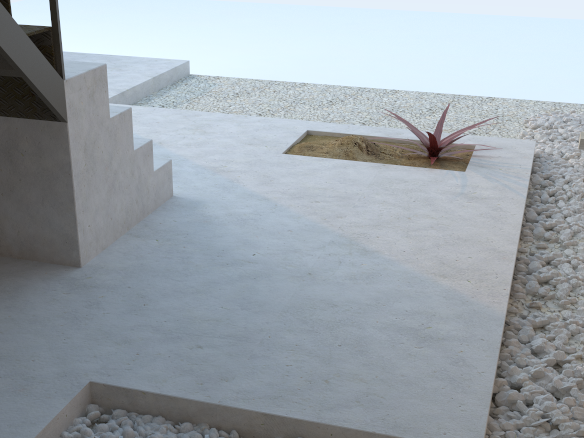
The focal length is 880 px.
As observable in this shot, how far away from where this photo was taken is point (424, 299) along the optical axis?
329 centimetres

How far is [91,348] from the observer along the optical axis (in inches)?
113

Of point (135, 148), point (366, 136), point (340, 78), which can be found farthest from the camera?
point (340, 78)

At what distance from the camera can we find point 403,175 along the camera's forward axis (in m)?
4.72

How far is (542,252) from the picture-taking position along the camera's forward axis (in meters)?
3.95

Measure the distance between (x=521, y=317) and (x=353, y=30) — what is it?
11.3m

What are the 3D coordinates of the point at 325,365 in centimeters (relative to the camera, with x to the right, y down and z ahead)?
(11, 47, 280)

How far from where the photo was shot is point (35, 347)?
9.41ft

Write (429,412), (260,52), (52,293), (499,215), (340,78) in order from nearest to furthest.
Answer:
(429,412) → (52,293) → (499,215) → (340,78) → (260,52)

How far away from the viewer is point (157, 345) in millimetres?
2903

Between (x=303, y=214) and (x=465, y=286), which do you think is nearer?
(x=465, y=286)

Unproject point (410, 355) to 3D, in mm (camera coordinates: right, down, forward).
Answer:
(389, 447, 2881)

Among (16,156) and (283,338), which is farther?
(16,156)

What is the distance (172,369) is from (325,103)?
423 centimetres

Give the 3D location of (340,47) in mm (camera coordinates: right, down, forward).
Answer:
(669, -2364, 12774)

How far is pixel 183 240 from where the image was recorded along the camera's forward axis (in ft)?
12.4

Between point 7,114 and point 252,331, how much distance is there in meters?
1.25

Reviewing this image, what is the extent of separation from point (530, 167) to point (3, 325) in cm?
303

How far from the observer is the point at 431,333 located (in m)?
3.03

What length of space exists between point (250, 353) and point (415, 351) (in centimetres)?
55

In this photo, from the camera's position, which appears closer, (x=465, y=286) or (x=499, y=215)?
(x=465, y=286)

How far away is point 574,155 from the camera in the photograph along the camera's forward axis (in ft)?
17.9

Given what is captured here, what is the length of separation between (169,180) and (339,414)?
203 centimetres
